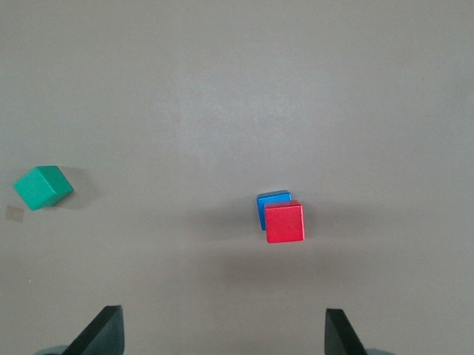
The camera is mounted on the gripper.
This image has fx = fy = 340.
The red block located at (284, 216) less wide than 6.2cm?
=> Yep
